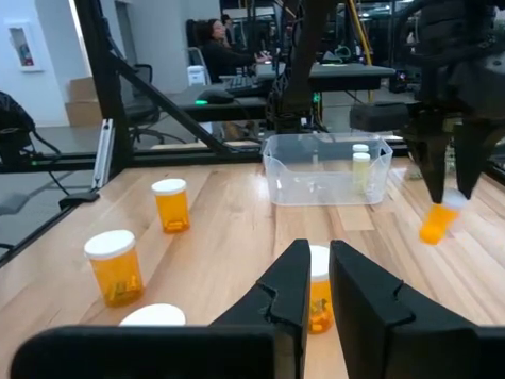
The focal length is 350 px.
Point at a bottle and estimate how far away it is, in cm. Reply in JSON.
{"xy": [444, 212], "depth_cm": 33.0}
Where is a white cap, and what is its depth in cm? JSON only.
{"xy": [112, 244], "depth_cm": 32.9}
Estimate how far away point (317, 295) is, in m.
0.291
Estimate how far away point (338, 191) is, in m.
0.529
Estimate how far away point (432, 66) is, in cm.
28.7
